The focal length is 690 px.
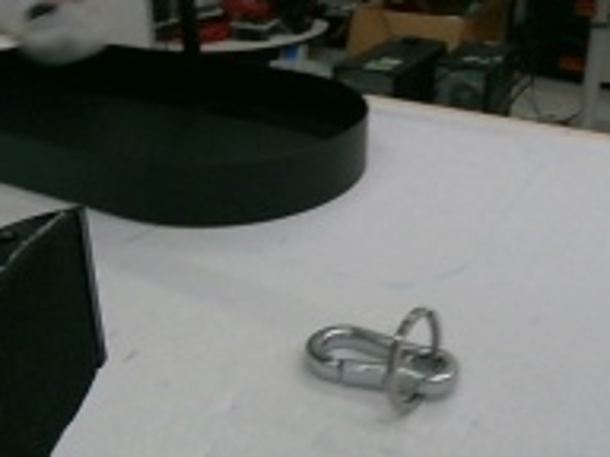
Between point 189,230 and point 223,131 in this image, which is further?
point 223,131

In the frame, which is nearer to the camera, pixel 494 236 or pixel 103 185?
pixel 494 236

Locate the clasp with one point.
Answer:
[386,360]

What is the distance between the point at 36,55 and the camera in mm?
449

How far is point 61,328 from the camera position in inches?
3.05

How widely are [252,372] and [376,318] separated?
0.158 feet

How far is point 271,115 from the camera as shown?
1.398 feet

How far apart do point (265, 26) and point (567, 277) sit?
297.3cm

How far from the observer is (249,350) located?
22.6cm

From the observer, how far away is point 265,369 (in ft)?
0.712

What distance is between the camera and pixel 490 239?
0.937ft

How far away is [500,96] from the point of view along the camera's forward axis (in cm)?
184.4

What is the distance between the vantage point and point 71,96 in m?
0.478

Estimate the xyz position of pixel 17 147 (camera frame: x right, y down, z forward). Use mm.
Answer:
(-135, -39, 334)

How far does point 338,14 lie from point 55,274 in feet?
10.878

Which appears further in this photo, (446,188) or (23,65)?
(23,65)

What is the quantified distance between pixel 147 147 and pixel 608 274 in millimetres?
251

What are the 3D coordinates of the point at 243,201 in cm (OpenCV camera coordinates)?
(-2.6, -1.2, 30.0)
